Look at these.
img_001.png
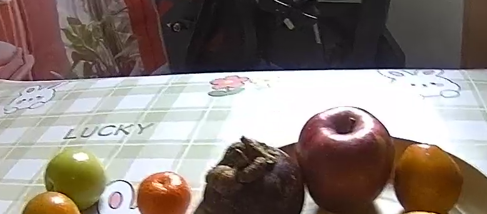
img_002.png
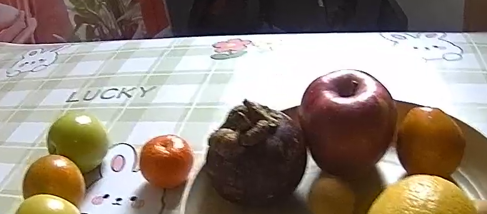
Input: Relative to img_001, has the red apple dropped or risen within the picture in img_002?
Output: Risen.
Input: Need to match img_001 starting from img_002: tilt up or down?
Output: Up.
